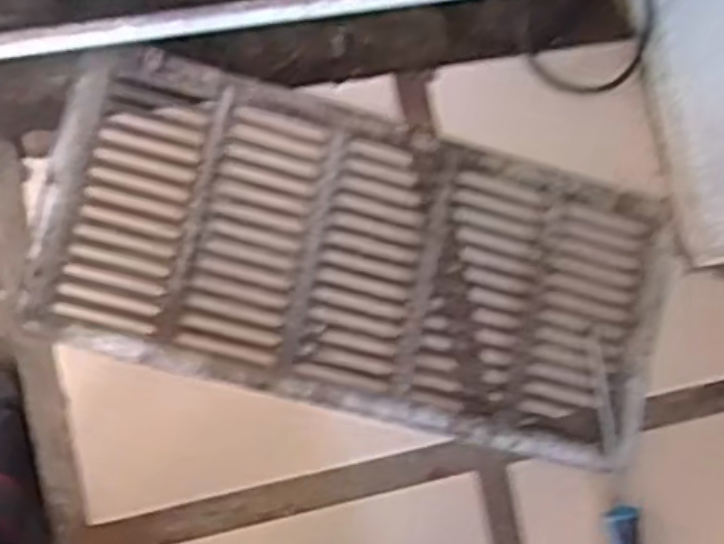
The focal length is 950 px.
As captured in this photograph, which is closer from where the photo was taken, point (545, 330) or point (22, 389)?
point (22, 389)

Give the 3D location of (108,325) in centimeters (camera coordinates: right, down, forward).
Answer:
(-18.8, 4.0, 70.2)

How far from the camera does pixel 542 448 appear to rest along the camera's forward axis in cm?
76.2

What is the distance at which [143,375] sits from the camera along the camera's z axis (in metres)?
0.705

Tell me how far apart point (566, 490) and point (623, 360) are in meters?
0.116

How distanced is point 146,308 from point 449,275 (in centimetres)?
23.9

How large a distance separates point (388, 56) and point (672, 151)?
0.252 m

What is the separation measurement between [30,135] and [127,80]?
0.084 m

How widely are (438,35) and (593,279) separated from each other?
24.6 centimetres

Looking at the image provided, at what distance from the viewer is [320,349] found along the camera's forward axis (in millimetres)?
731

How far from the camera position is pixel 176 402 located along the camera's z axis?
70.9 cm

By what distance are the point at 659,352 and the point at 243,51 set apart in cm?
43.0

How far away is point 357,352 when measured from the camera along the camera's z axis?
735mm

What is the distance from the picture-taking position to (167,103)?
73.1 cm

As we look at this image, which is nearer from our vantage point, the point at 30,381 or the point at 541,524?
the point at 30,381

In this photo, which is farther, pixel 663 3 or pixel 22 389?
pixel 663 3

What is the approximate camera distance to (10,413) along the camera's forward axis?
680 millimetres

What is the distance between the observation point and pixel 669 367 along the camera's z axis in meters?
0.793

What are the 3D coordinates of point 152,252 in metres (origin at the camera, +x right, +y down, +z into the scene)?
(-0.158, -0.014, 0.715)

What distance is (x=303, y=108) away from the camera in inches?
29.49

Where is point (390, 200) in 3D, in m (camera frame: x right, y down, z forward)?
(0.023, -0.056, 0.756)
